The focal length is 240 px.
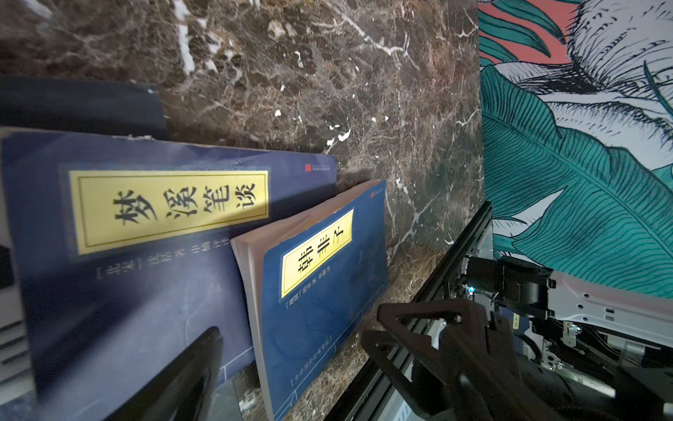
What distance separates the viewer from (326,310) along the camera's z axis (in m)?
0.198

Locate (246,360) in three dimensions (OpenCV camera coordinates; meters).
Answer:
(-0.053, 0.095, 0.153)

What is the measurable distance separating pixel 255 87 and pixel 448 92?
40.5 cm

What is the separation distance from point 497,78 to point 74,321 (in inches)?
33.12

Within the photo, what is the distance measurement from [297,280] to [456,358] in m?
0.103

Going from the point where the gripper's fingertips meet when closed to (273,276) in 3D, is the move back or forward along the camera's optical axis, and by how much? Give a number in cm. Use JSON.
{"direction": "forward", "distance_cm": 4.6}

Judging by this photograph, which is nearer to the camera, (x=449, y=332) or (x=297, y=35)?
(x=449, y=332)

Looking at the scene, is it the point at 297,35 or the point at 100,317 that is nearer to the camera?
the point at 100,317

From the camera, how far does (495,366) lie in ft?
0.228

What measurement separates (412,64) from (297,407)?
16.10 inches

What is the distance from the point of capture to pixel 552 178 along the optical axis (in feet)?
1.999

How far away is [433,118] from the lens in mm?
400

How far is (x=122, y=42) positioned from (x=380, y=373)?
375 millimetres

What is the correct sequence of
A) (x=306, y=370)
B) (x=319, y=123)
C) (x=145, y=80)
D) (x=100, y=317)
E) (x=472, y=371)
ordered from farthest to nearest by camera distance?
(x=319, y=123) > (x=306, y=370) > (x=145, y=80) > (x=100, y=317) > (x=472, y=371)

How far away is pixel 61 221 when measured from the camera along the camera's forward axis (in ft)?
0.283

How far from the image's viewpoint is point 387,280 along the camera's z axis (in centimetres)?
30.0

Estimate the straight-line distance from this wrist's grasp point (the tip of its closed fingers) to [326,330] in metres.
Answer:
0.119

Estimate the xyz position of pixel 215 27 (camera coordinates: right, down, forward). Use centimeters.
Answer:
(-7.3, -10.6, 15.2)

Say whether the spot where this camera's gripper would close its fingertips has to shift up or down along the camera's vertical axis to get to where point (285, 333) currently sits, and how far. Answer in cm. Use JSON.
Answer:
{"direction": "down", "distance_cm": 3.2}

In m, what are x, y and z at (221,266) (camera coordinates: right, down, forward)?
(-0.063, 0.034, 0.137)

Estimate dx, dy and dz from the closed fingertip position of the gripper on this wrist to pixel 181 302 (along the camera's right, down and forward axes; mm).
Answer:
(-75, -3, 27)

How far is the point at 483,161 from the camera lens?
2.100 feet

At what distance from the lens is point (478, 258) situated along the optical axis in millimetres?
497

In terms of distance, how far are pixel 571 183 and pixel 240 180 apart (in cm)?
79.7

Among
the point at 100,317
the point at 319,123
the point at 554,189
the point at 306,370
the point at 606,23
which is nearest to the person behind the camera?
the point at 100,317

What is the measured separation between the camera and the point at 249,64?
169mm

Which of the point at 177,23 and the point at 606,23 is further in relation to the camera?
the point at 606,23
